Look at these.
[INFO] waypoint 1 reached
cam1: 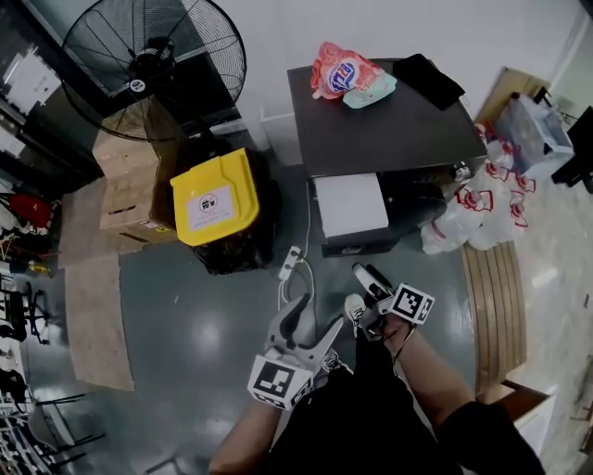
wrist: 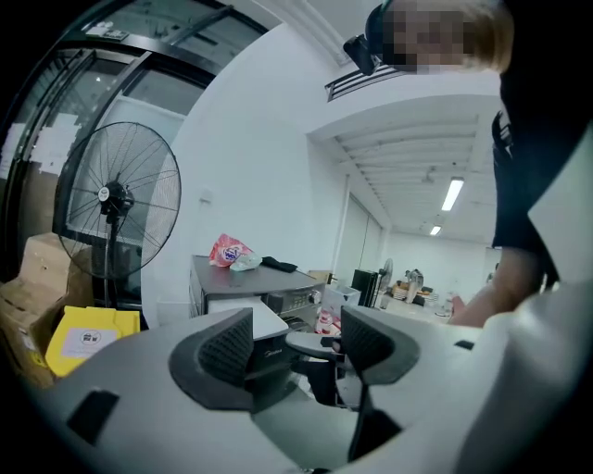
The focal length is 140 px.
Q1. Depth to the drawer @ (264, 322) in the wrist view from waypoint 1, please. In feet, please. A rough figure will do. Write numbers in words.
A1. One foot.

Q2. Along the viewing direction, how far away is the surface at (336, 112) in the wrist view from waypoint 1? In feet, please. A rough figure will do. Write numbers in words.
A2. Four feet.

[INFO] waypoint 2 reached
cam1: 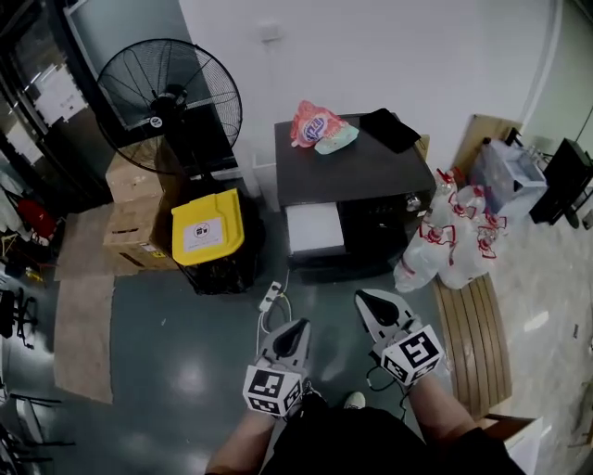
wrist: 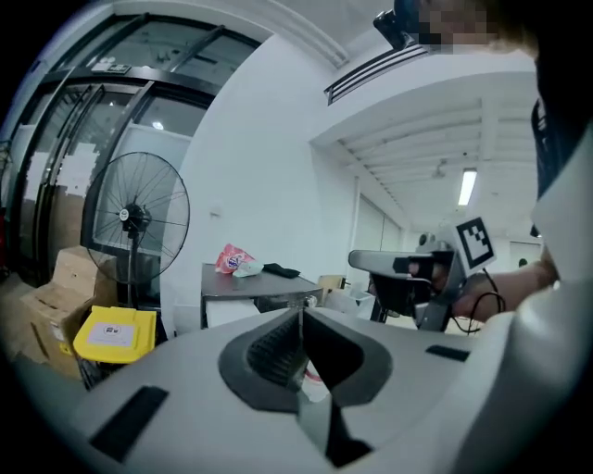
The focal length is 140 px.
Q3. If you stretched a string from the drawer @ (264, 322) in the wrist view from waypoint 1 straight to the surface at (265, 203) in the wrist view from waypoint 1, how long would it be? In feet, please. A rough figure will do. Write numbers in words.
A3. Four feet.

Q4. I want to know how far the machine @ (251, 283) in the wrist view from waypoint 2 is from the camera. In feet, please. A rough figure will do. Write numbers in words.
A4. Two feet.

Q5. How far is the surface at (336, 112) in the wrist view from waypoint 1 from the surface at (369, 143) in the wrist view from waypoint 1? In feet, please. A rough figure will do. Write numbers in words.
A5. Three feet.

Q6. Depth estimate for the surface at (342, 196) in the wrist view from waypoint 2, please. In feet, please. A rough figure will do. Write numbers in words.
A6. Seven feet.

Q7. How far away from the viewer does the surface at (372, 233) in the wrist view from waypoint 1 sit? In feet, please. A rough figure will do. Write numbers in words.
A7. Fourteen feet.

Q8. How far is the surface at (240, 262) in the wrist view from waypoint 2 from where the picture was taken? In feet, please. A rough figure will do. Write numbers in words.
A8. Two feet.

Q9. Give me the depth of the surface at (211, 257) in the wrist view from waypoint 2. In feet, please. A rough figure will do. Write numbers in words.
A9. Four feet.

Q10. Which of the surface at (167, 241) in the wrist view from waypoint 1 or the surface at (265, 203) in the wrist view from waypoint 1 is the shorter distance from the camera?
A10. The surface at (167, 241) in the wrist view from waypoint 1.

